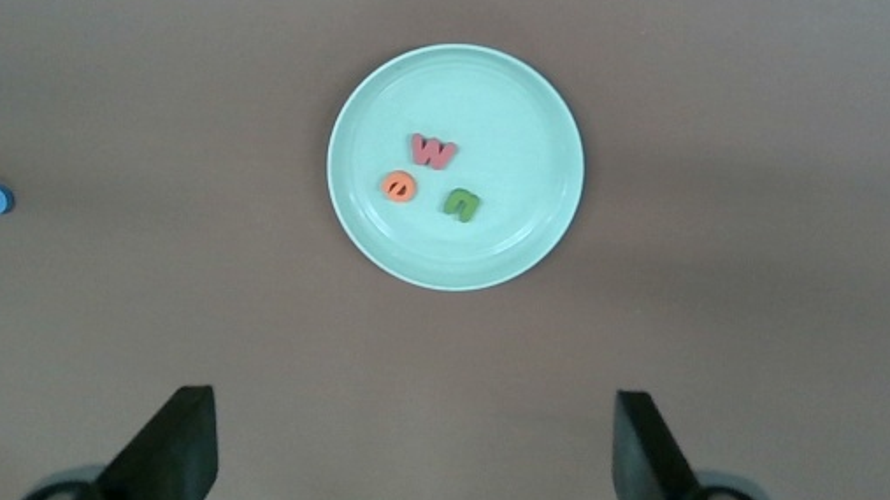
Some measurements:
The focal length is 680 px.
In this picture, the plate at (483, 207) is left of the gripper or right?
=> I'd say right.
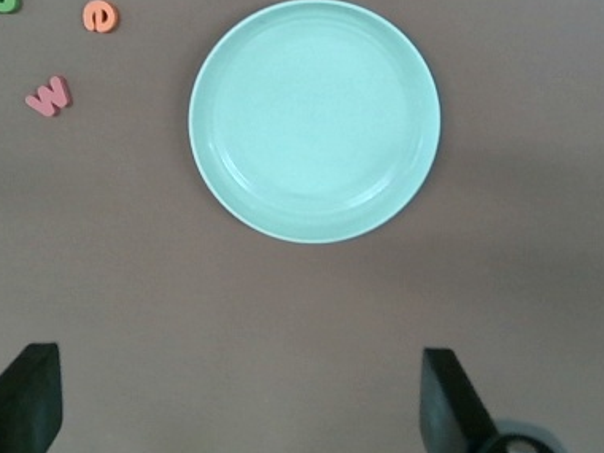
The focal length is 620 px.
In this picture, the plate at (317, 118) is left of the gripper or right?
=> I'd say right.
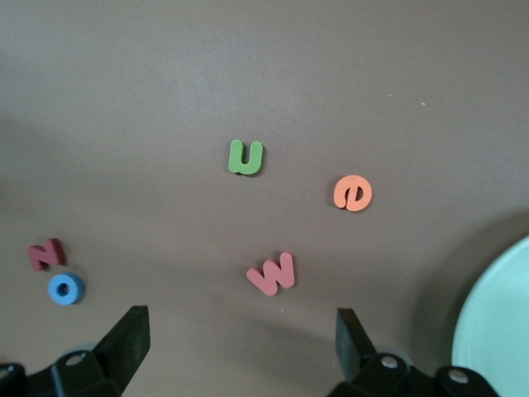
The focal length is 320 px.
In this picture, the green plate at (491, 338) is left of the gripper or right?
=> I'd say right.
